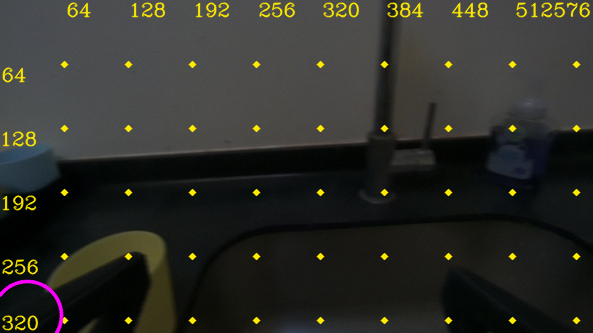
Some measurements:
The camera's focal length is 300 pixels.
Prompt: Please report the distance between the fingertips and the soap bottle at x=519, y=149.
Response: 44.7 cm

